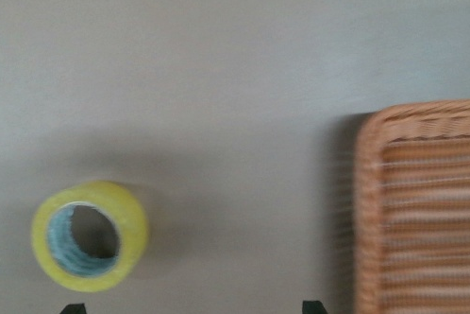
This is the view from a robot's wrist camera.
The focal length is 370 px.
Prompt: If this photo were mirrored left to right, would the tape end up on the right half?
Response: yes

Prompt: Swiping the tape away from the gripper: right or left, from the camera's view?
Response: left

